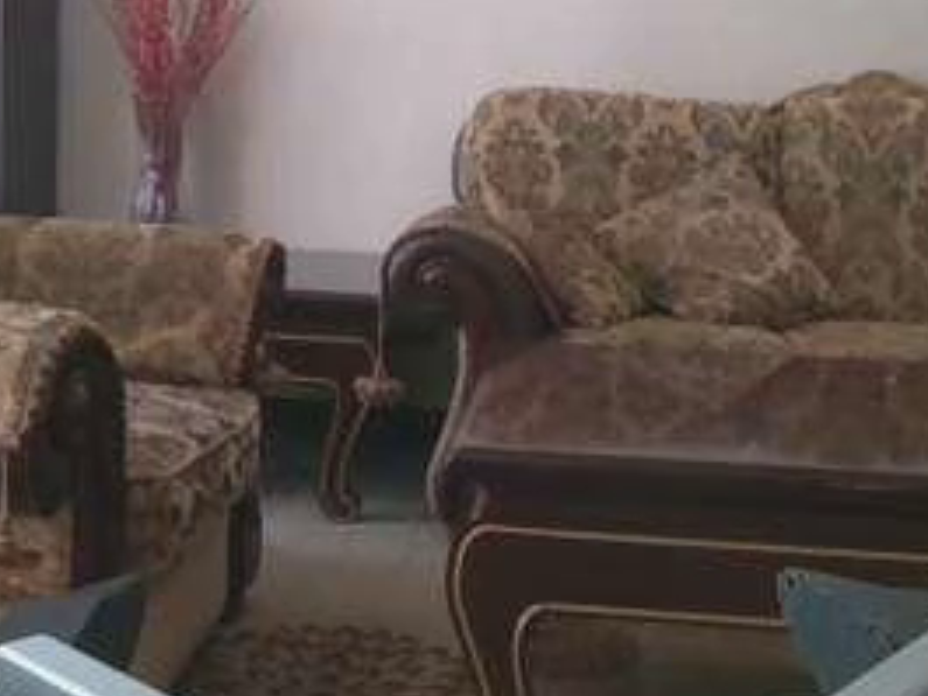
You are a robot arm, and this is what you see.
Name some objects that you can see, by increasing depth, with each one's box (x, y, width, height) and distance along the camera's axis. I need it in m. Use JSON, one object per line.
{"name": "wooden side table", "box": [259, 248, 144, 273], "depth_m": 2.969}
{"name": "patterned throw pillow", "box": [599, 161, 231, 168], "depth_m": 3.157}
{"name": "glass vase", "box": [130, 119, 52, 105], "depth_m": 3.609}

